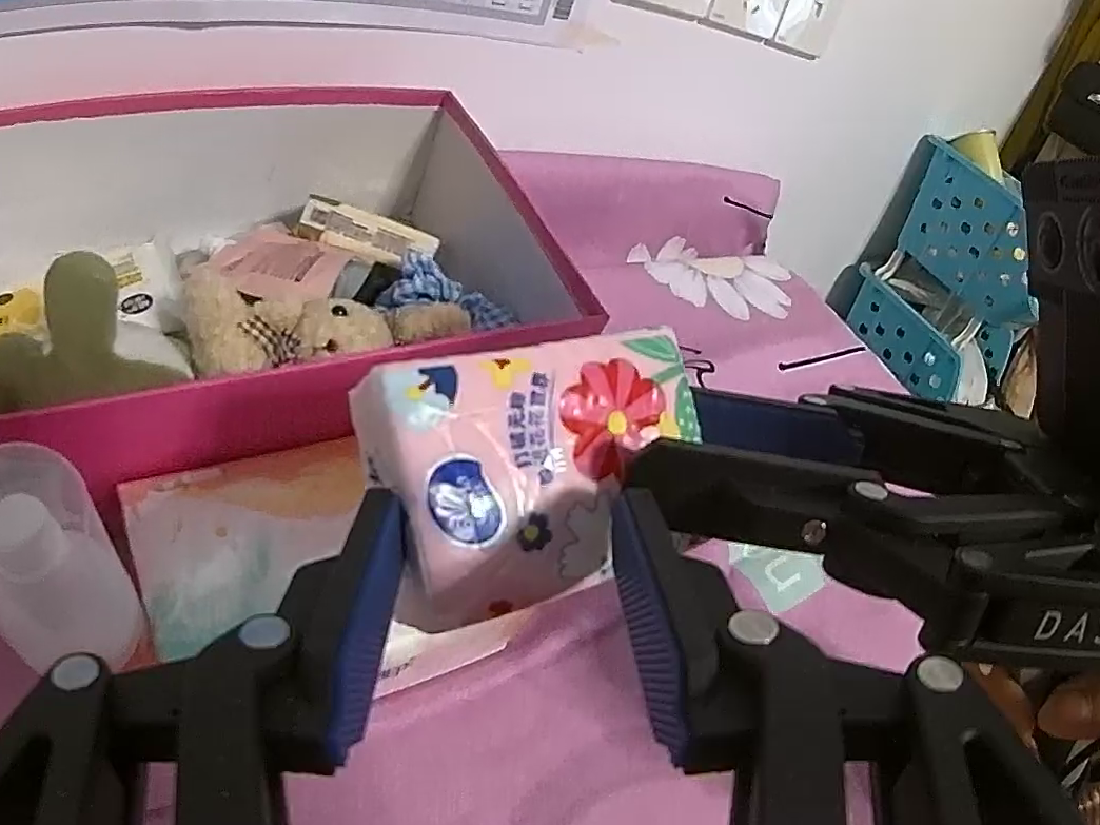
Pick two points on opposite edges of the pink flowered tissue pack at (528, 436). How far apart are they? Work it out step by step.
Actual size ≈ 5.0 cm
Edges: (509, 350), (563, 592)
Apparent size = sqrt((563 - 509)^2 + (592 - 350)^2) = 248 px
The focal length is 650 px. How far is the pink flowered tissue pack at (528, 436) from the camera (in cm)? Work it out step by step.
Distance = focal length * actual size / apparent size = 650 * 5.0 / 248 = 13.1 cm
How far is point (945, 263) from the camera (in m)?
0.724
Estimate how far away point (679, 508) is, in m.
0.123
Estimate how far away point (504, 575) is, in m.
0.118
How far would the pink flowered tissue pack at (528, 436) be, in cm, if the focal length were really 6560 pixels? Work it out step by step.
Distance = focal length * actual size / apparent size = 6560 * 5.0 / 248 = 132.3 cm
